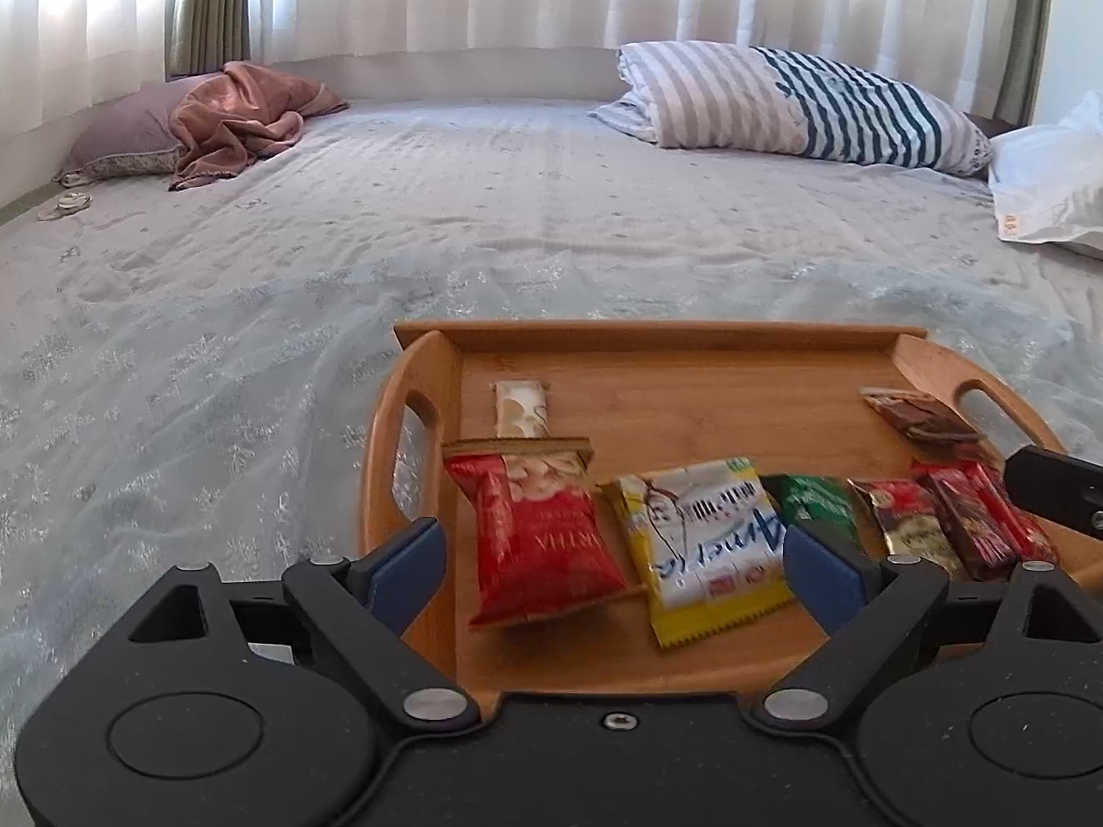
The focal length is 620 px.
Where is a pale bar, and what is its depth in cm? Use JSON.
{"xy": [522, 407], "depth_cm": 29.8}
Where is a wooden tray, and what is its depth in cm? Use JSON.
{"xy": [424, 386], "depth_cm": 29.6}
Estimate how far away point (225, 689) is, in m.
0.054
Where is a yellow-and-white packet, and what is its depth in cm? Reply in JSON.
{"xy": [706, 542], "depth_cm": 23.3}
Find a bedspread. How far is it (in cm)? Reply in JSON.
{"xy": [212, 319], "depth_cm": 36.9}
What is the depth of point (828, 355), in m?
0.406
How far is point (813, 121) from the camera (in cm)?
111.0
